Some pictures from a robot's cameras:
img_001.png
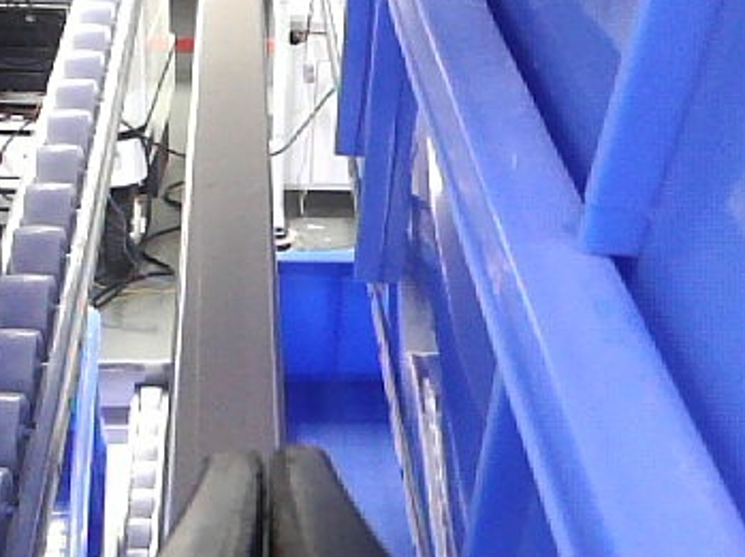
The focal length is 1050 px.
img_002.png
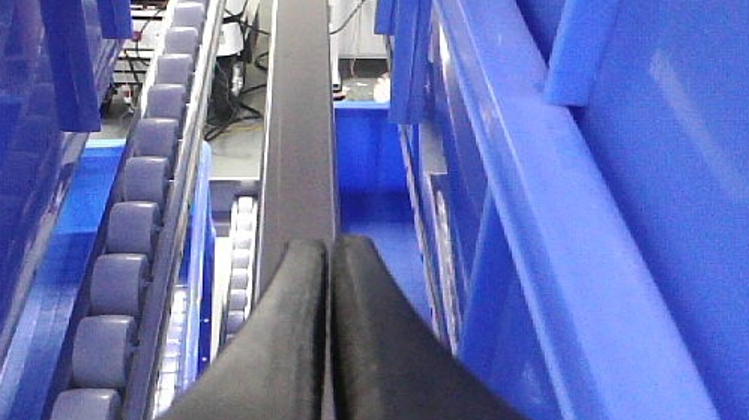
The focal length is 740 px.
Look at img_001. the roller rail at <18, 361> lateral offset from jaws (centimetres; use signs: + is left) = 8.9
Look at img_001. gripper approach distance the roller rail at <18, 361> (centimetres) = 26.0
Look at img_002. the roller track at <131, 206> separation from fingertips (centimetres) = 27.9
